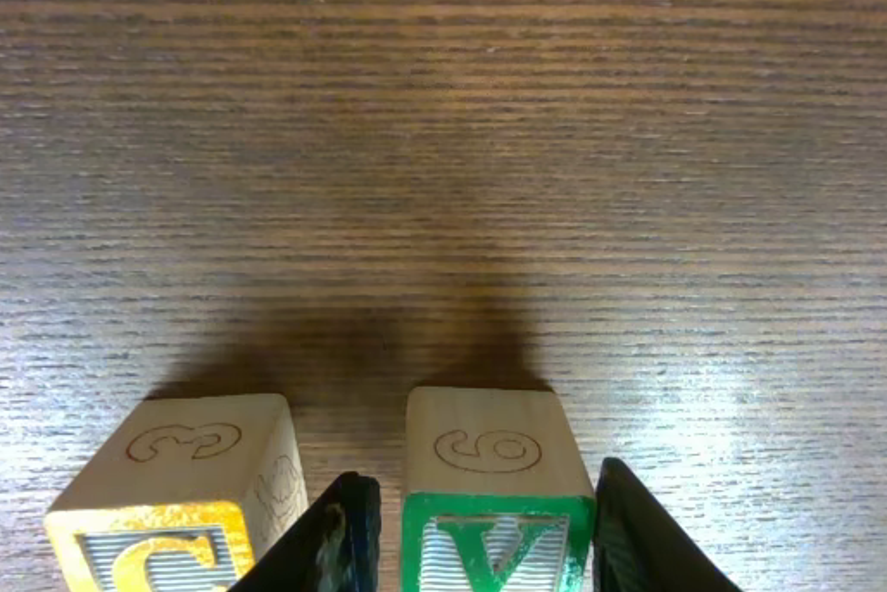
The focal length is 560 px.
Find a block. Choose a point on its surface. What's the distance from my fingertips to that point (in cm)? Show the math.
Where the fingertips would meet: pixel (461, 501), depth ≈ 9.5 cm
Block: pixel (497, 510), depth ≈ 8.5 cm
Forward = object depth - fingertip depth = 8.5 - 9.5 = -1.0 cm
Right of the fingertips ≈ 0.6 cm
Down from the fingertips ≈ -0.2 cm
Straight-line distance = √(forward² + right² + down²) = √((-1.0)² + 0.6² + (-0.2)²) = 1.2 cm
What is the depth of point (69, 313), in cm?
10.1
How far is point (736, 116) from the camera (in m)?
0.093
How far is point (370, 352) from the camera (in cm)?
10.7
